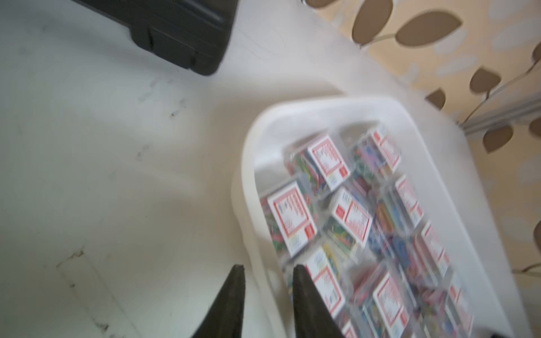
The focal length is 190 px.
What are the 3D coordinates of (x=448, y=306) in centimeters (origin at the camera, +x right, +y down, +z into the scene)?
(18.7, 13.5, 19.7)

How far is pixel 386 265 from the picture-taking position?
0.620 ft

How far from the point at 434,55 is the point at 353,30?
20.8cm

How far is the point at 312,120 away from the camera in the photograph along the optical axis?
176 mm

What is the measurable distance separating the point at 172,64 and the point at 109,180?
0.358 feet

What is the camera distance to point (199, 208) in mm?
151

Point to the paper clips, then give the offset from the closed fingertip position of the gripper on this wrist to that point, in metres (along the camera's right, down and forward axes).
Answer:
(292, 219), offset (0.017, -0.016, 0.043)

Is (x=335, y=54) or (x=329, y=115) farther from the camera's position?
(x=335, y=54)

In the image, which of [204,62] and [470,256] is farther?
[470,256]

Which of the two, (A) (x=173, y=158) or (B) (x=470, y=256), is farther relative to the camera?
(B) (x=470, y=256)

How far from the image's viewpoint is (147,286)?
0.402 ft

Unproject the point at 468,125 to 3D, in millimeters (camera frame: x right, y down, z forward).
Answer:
(664, -136, 628)

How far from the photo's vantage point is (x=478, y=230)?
421mm

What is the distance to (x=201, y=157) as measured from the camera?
16.3cm

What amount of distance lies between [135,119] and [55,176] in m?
0.057

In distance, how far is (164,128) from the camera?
0.154 metres

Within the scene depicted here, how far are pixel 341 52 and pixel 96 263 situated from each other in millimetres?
413

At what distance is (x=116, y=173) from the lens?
5.15 inches
